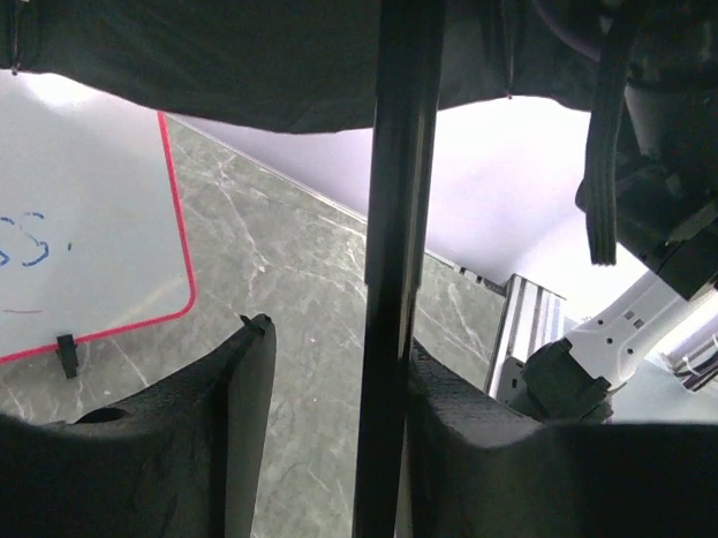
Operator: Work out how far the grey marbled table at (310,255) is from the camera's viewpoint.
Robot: 691 mm
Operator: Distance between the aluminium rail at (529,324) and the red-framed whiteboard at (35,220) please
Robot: 629 mm
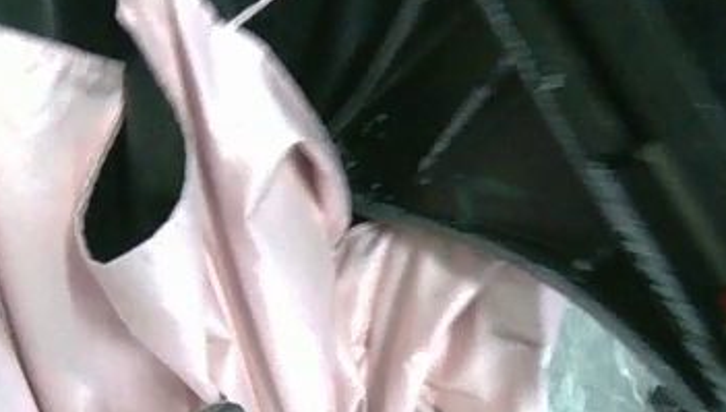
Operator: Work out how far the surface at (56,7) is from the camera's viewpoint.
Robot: 163 mm
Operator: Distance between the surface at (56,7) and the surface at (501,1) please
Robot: 75 mm
